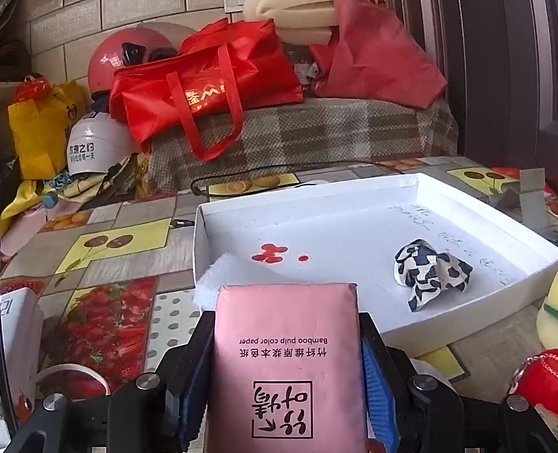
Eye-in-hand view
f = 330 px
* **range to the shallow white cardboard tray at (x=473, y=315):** 184mm
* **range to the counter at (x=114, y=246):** 397mm
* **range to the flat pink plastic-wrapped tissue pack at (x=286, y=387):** 86mm
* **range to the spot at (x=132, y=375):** 196mm
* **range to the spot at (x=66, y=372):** 192mm
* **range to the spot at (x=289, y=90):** 682mm
